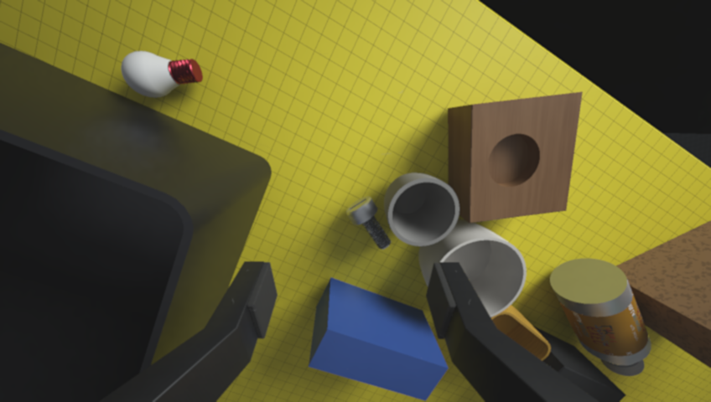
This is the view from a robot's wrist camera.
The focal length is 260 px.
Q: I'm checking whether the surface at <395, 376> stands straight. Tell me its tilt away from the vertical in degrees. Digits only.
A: 90
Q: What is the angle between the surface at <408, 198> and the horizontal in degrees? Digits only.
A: 0
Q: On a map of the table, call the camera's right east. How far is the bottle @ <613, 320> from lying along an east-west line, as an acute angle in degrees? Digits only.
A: 56
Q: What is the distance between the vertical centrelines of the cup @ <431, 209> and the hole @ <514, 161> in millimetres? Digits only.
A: 69
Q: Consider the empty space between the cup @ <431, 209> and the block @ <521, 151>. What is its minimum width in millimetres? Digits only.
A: 13
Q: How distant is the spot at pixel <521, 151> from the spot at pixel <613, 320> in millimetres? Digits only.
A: 153
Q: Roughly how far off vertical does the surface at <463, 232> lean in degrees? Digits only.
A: 2
